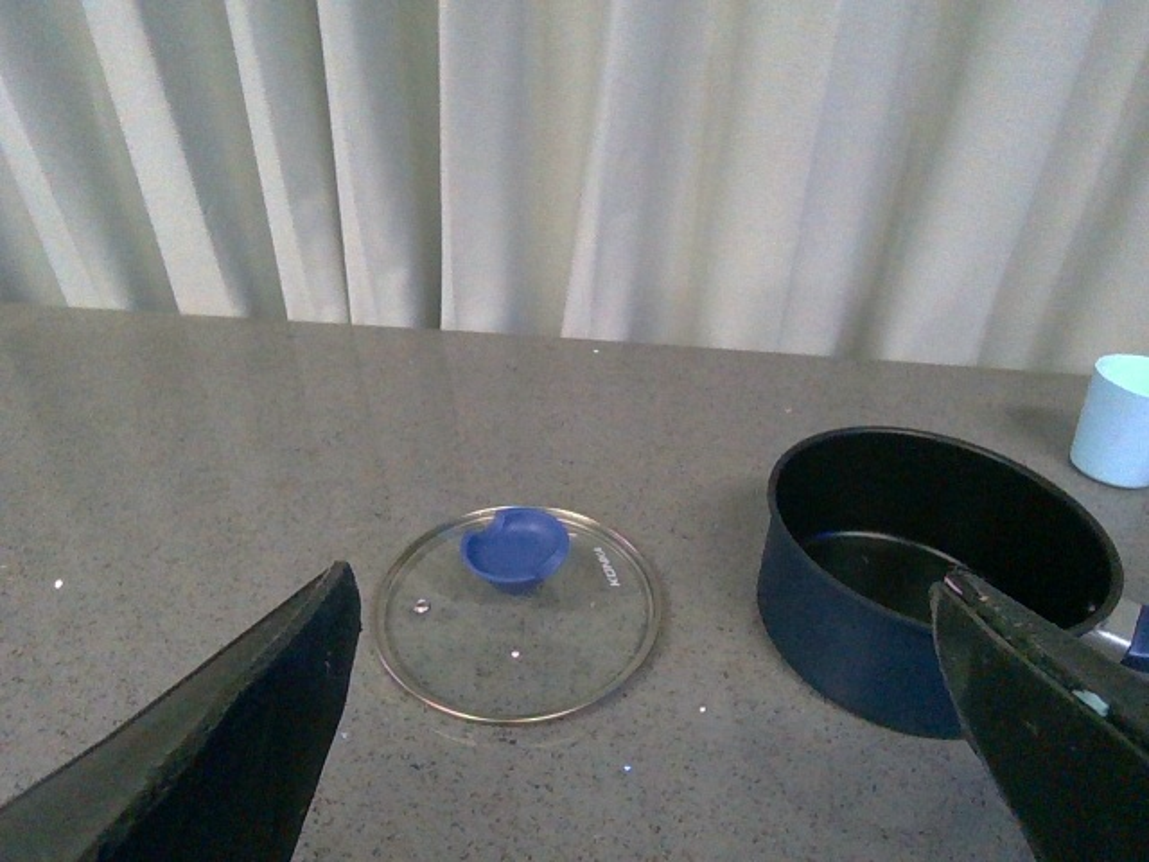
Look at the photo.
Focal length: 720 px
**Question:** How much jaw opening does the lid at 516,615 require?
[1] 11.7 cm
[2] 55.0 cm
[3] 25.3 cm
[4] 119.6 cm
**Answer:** 1

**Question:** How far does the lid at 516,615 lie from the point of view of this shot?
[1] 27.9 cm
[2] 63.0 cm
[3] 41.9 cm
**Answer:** 3

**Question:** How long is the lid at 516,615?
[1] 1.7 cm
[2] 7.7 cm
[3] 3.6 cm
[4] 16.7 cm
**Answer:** 4

